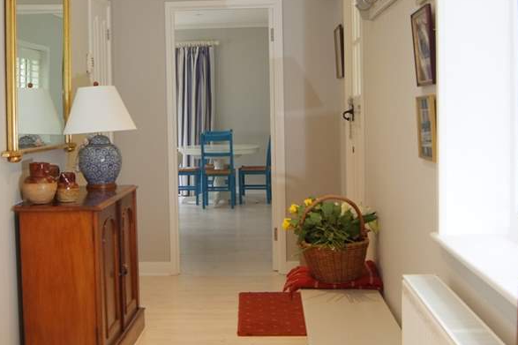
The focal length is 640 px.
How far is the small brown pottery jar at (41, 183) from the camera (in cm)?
303.9
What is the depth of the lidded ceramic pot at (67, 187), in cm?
303.1
